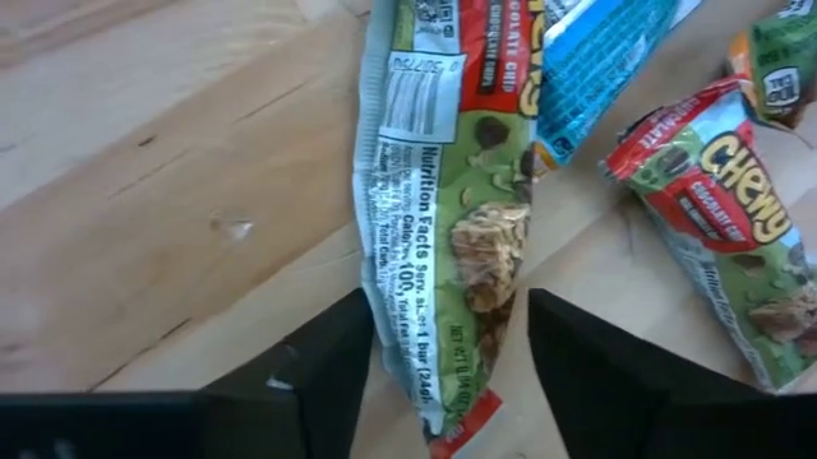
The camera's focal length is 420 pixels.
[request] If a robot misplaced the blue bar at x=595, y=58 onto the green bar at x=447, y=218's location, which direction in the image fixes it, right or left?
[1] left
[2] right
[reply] [2]
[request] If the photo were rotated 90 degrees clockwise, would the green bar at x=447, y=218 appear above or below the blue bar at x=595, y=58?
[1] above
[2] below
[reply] [1]
